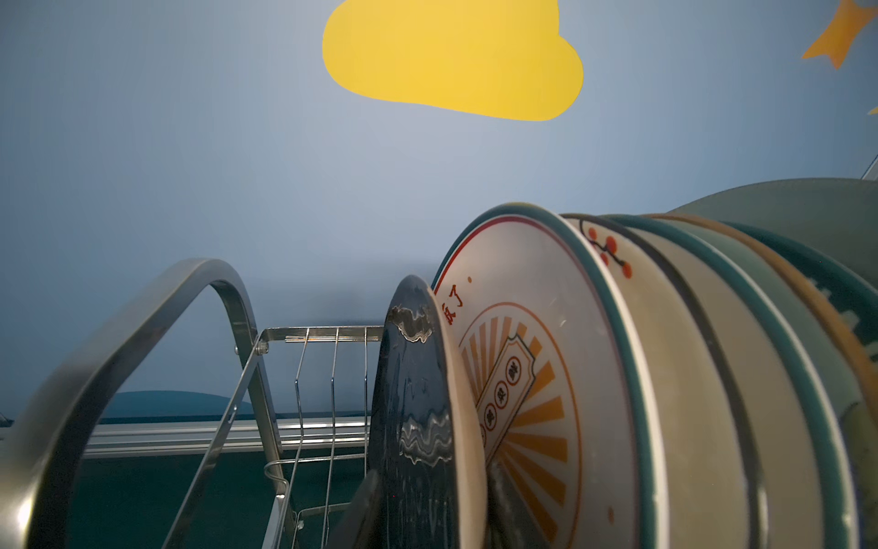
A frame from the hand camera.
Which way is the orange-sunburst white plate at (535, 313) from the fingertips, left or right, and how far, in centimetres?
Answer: right 3.9 cm
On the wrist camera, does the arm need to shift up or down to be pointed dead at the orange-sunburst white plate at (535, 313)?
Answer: up
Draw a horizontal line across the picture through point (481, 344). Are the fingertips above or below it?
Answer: below
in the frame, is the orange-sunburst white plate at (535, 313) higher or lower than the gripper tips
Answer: higher
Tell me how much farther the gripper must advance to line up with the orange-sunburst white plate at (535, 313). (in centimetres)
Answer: approximately 4.1 cm
